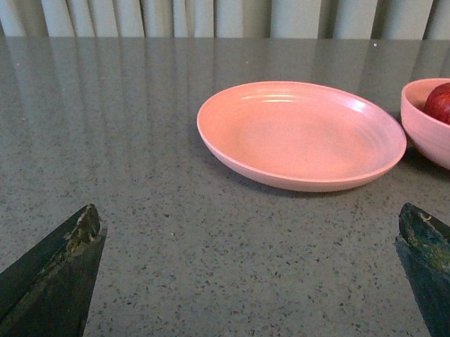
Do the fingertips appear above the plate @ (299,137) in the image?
no
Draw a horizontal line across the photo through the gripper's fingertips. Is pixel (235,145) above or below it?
above
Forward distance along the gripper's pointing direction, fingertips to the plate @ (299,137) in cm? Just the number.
23.5
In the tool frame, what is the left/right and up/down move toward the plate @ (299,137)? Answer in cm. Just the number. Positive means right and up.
[+8.1, -11.5]
